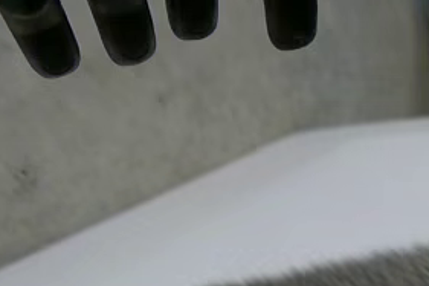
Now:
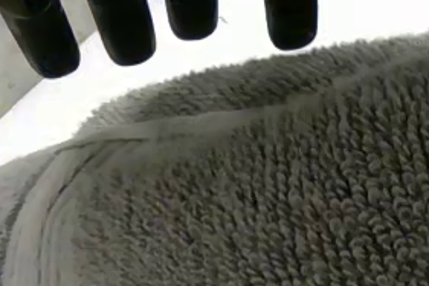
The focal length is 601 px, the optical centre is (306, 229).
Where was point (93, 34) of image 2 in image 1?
[262, 149]
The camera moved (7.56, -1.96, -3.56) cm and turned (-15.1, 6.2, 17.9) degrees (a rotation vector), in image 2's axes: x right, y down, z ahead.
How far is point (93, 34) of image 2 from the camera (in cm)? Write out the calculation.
Match in image 1: (262, 149)
Lens distortion: small
Without the rotation = (262, 149) rotated by (15.1, -6.2, -17.9) degrees = (140, 8)
Parallax in x = 140 − 93 = 47 px
Pixels from centre = 140 − 306 = -166 px
Depth = (focal length × move right − pixels from centre × move ahead) ÷ parallax = (601 × 7.56 − (-166) × (-3.56)) ÷ 47 = (4543.56 − 590.96) ÷ 47 = 3952.6 ÷ 47 = 84.1 cm
